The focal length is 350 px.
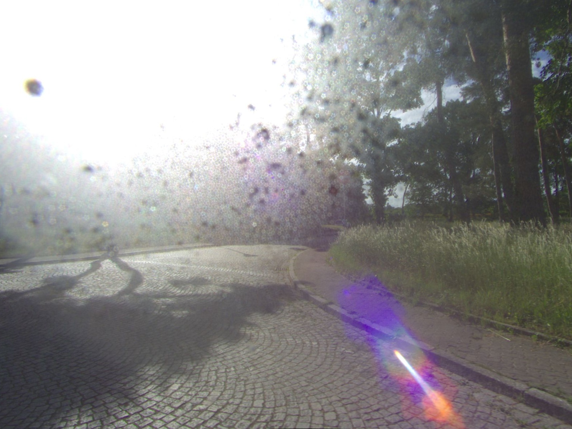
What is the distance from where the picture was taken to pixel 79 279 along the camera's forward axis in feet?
30.7

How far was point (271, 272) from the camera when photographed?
10.5 metres

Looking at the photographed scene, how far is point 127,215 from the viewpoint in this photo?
4643 centimetres

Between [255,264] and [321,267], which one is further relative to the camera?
[255,264]

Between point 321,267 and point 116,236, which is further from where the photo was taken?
point 116,236

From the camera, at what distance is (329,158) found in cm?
2175

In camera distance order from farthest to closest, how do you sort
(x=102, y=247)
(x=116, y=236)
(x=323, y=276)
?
(x=116, y=236) → (x=102, y=247) → (x=323, y=276)

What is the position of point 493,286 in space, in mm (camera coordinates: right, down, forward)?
(3226, 1072, 5259)

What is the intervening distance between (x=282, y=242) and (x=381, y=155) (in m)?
8.18

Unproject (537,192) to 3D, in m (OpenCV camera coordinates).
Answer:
(6.70, -0.56, 9.03)

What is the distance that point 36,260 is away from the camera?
14.0 meters

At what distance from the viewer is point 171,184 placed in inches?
1650

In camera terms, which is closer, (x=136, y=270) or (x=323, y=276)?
(x=323, y=276)

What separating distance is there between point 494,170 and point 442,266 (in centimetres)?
4314

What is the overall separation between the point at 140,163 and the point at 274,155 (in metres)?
18.2

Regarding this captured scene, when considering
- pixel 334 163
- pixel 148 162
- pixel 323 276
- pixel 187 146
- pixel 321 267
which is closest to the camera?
pixel 323 276

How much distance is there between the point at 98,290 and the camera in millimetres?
7950

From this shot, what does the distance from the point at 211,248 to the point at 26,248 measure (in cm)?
781

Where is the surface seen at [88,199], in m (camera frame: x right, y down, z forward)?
(-27.92, -2.03, 51.43)

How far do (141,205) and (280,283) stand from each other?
133 ft

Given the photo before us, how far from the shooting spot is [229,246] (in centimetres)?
1922

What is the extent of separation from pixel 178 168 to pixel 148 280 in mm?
33912

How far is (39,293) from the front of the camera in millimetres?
7478
